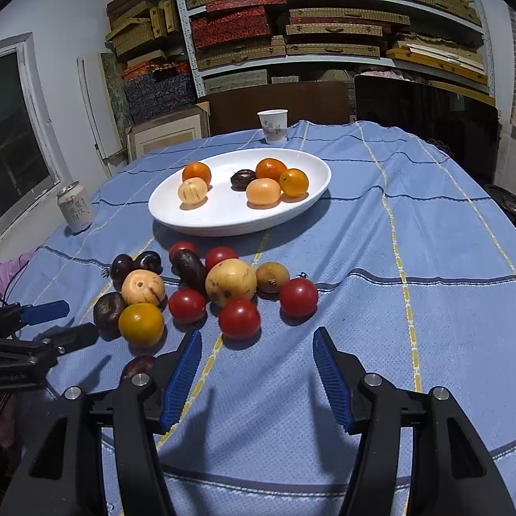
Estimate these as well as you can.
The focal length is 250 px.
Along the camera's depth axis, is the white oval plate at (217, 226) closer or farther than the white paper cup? closer
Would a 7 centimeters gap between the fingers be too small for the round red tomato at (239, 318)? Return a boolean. false
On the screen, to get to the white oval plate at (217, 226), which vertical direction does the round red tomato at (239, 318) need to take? up
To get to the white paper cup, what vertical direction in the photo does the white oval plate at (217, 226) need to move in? up
